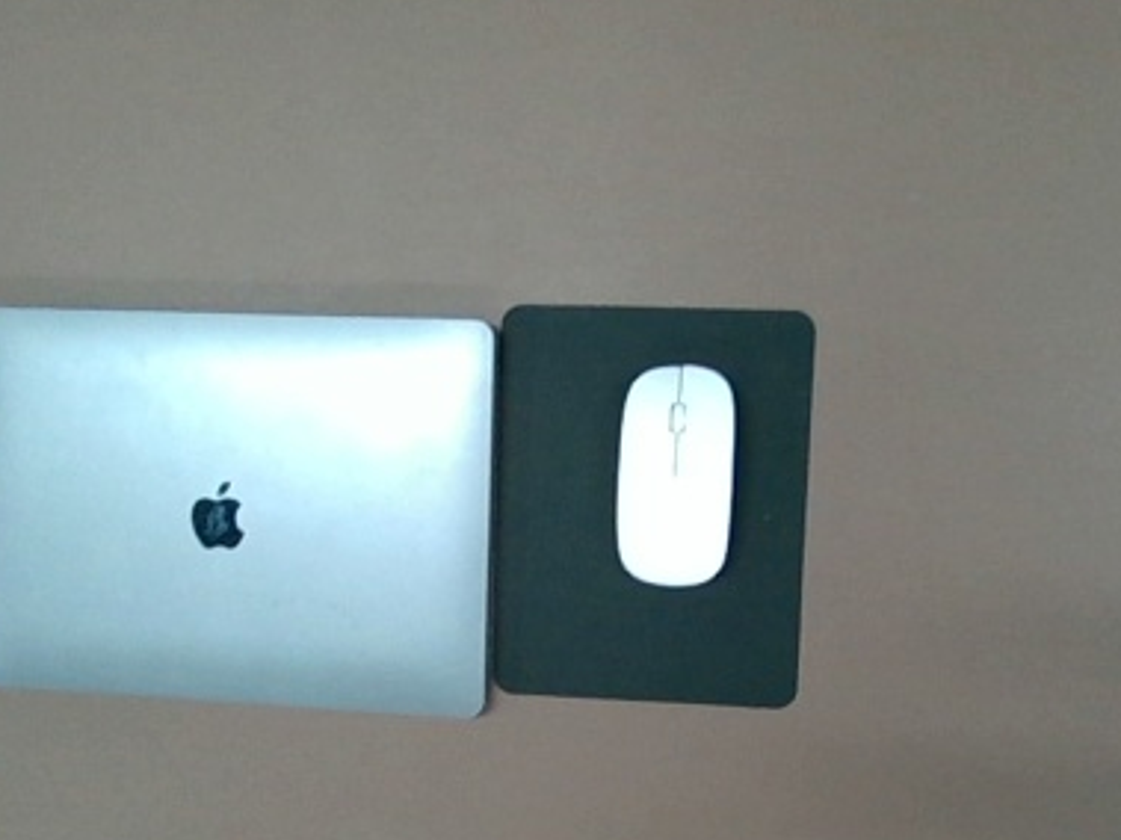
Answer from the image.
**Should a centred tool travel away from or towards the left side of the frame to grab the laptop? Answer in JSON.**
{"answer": "towards"}

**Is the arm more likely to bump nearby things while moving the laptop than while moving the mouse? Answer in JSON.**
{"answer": "yes"}

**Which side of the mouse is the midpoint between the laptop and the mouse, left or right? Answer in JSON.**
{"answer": "left"}

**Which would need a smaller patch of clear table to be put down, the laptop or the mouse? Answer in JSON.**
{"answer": "the mouse"}

